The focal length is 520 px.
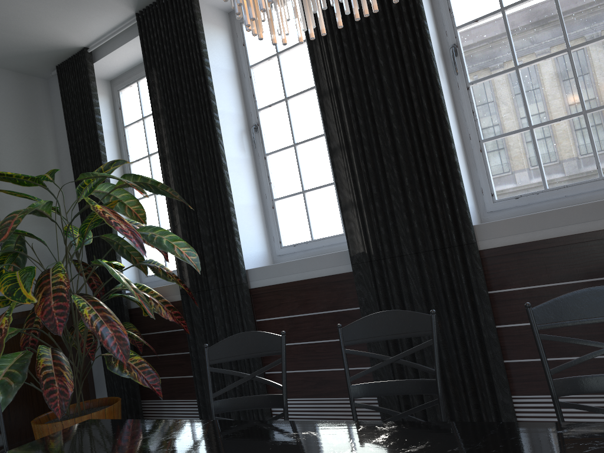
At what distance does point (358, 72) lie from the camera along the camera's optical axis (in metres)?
2.97

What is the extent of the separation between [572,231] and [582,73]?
2.89 ft

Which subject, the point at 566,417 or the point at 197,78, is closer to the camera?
the point at 566,417

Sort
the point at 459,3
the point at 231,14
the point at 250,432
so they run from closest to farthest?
the point at 250,432
the point at 459,3
the point at 231,14

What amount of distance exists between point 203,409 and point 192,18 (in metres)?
2.75

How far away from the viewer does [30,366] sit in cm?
414

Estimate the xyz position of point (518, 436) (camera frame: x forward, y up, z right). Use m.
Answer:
(1.20, -0.53, 0.50)

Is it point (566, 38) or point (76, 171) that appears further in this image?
point (76, 171)

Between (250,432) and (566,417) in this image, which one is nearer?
(250,432)

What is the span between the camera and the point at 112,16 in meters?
4.02

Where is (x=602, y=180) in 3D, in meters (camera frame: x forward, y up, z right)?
(2.65, 0.13, 1.52)

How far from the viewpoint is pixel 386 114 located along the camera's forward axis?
2896 millimetres

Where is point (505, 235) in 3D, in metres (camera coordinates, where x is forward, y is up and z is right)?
(2.61, -0.15, 1.02)

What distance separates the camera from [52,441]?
6.46ft

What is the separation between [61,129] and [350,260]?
3.18m

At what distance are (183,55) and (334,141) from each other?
56.1 inches

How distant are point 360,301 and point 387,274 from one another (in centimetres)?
24

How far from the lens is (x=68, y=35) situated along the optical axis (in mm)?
4170

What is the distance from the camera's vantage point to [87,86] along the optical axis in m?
4.41

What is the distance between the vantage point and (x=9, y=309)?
274 cm

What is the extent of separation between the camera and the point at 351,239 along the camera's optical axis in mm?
3019

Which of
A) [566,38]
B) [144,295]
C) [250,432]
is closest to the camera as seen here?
[250,432]

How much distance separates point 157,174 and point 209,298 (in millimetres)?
1473
